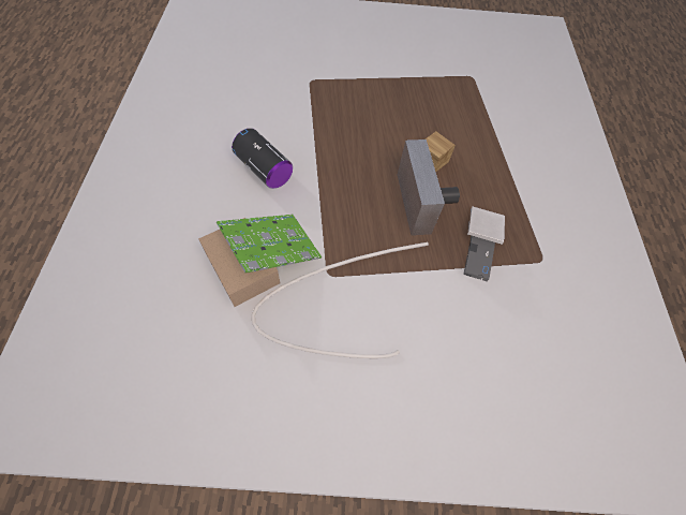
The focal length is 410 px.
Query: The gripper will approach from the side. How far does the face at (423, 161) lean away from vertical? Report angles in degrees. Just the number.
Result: 90
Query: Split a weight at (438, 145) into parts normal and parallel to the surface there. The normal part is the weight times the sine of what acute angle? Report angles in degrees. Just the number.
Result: 90
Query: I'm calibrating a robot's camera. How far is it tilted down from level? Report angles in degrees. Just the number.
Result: 61
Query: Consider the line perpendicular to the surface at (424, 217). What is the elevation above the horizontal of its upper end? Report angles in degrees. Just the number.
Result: 0
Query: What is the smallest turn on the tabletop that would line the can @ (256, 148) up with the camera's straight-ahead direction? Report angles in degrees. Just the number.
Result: 47
